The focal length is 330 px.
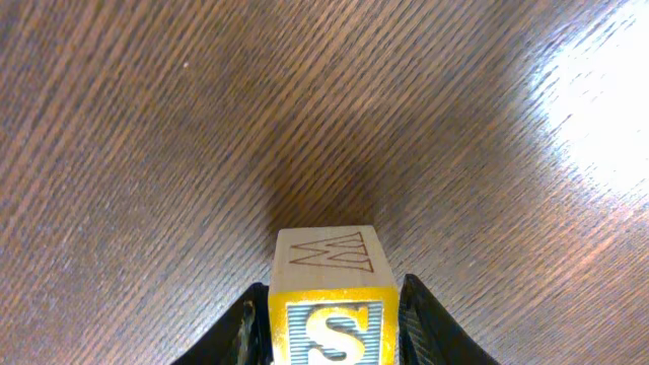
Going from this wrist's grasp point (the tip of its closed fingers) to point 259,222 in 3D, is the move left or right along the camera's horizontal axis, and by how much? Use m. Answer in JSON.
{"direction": "left", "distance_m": 0.019}

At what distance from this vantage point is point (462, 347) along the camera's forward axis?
0.063 metres

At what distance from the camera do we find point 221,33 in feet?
0.273

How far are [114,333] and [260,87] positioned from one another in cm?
9.7

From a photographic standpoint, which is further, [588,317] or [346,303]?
[588,317]

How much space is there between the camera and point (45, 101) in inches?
3.42

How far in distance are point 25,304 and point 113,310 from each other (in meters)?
0.027

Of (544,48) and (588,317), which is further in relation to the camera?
(588,317)

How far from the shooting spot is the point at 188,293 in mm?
107

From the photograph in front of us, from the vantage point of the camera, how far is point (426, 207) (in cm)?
10.1

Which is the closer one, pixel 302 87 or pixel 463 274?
pixel 302 87

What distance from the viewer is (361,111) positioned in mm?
91

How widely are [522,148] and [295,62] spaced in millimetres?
70

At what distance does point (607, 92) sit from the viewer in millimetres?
92

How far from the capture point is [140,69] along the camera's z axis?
8.5 cm

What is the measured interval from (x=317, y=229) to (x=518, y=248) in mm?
67

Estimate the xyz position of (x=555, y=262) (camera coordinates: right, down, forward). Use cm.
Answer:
(7.7, 2.6, 11.0)

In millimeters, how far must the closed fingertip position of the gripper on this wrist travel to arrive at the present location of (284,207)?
29

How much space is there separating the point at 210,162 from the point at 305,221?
3.3 centimetres

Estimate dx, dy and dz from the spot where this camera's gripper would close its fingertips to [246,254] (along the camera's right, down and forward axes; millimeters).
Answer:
(-24, -11, 8)

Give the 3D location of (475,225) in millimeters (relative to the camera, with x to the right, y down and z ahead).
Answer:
(47, 13, 104)

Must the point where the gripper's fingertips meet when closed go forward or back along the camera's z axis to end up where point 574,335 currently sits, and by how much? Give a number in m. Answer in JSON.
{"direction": "forward", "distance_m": 0.025}

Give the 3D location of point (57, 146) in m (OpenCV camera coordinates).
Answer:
(-0.074, -0.010, 0.091)

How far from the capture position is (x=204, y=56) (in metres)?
0.085

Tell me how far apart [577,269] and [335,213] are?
86mm
